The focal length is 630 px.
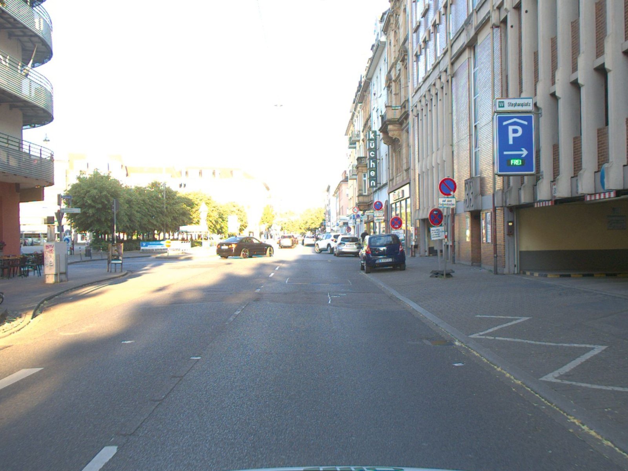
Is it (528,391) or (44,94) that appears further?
(44,94)

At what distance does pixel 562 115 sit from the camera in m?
15.8

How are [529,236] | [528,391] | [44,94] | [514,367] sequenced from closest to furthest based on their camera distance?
1. [528,391]
2. [514,367]
3. [529,236]
4. [44,94]

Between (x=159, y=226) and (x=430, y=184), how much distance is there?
52.2 m

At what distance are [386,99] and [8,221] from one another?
1278 inches

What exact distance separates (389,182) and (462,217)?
22999 mm

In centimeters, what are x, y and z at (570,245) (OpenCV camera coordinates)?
(862, 32, 2123)

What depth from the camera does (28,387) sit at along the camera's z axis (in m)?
6.68

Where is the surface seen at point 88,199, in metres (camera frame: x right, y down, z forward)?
(-19.85, -3.03, 55.90)

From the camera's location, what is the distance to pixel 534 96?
18.4 meters

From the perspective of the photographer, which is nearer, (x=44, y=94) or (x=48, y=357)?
(x=48, y=357)

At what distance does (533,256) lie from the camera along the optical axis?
21231 millimetres

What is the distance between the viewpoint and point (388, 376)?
279 inches

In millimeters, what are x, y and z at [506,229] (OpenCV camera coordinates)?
(6413, -201, 20980)

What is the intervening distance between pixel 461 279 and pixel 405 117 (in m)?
22.3

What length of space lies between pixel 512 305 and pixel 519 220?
28.6 ft

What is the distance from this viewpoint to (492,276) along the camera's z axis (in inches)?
810

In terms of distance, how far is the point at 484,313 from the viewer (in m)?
12.0

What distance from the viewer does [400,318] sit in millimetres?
12085

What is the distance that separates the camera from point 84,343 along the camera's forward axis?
31.4 ft

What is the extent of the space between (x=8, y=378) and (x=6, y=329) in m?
4.77

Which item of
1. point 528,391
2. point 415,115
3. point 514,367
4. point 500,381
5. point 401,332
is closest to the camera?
point 528,391

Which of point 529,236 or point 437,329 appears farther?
point 529,236
